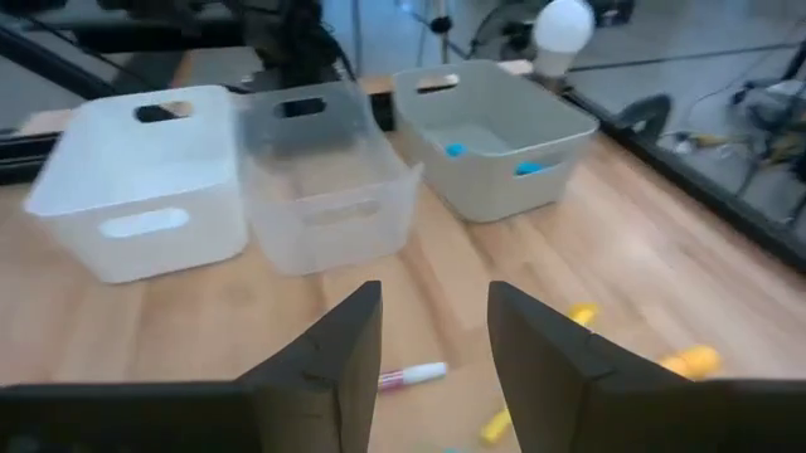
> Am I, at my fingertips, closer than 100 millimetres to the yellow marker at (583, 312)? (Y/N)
N
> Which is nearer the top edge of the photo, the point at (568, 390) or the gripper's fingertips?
the gripper's fingertips
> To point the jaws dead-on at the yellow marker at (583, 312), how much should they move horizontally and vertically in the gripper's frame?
right: 126 millimetres, then down: 109 millimetres
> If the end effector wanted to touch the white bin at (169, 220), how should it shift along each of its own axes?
left: 185 millimetres, then down: 46 millimetres, then forward: 194 millimetres
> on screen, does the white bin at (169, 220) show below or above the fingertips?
above
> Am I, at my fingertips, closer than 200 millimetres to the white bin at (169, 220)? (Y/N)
N
